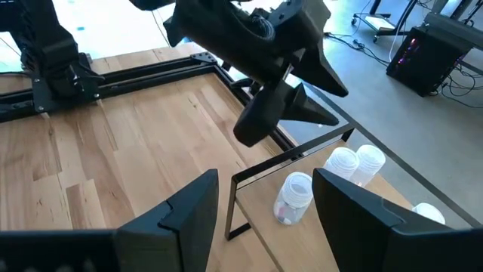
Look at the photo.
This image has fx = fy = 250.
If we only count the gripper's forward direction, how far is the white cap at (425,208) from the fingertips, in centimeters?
10.5 cm
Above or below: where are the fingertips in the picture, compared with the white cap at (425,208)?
above
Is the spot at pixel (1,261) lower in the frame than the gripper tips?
yes
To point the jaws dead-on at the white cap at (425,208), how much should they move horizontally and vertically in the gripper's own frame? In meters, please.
0.167 m to the right, then 0.097 m down
